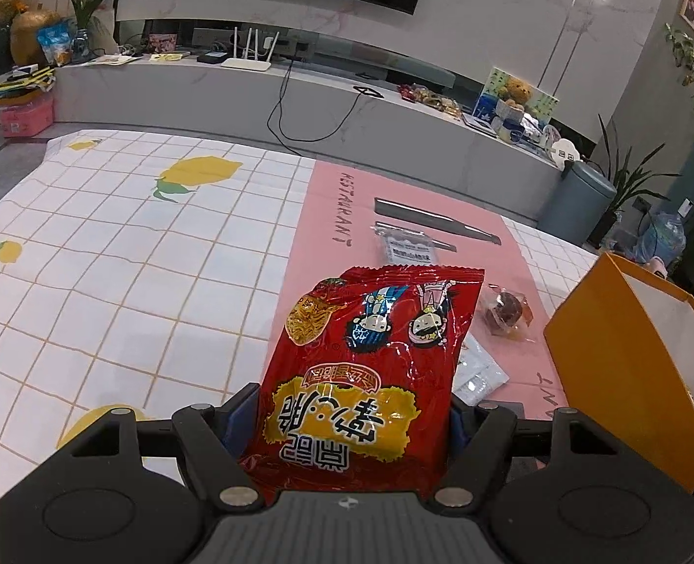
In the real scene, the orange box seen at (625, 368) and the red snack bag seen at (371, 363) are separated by 23.5 cm, point to point.
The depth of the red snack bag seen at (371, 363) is 12.9 cm.
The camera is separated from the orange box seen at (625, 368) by 22.3 cm.
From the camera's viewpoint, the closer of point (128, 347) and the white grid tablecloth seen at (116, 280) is point (128, 347).
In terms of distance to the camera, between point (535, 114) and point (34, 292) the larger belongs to point (535, 114).
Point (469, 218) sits 47.5 cm from the camera.
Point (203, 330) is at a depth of 24.6 cm.
